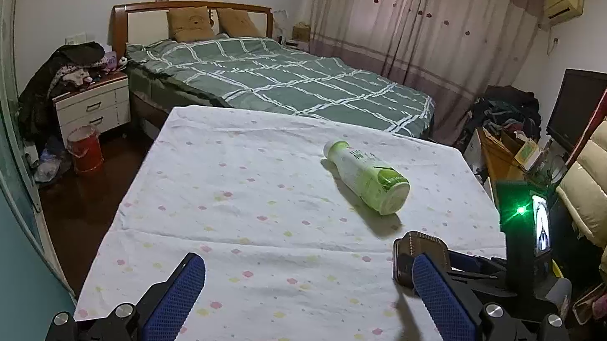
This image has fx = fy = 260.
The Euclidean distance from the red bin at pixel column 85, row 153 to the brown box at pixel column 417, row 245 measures 175 centimeters.
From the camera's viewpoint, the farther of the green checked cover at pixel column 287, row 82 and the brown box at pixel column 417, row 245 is the green checked cover.
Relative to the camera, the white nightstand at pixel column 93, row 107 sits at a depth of 123 centimeters.
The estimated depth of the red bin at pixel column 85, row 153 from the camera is 115 centimeters.
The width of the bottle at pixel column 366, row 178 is 6 centimeters.
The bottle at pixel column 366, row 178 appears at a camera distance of 33 centimeters.
